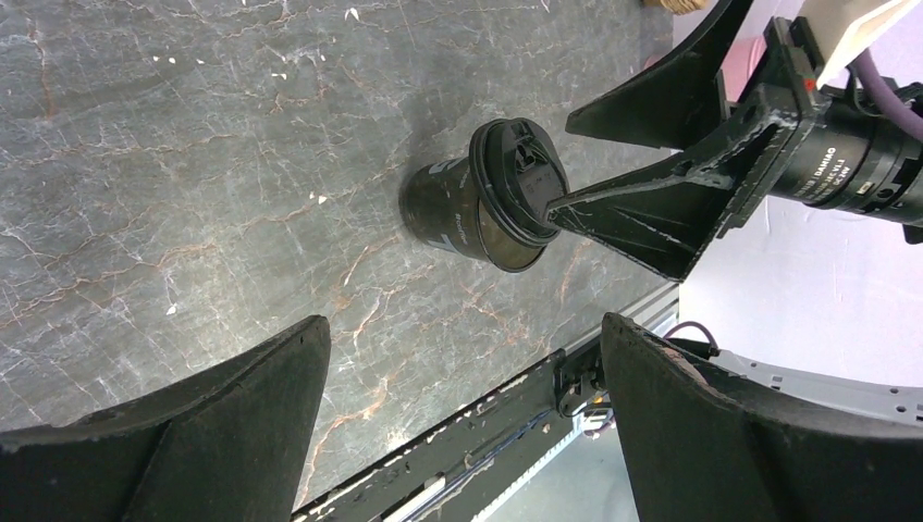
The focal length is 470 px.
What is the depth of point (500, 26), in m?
0.427
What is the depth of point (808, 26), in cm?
20.6
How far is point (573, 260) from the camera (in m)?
0.563
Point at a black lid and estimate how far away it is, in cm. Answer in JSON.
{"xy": [520, 178], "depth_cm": 29.7}
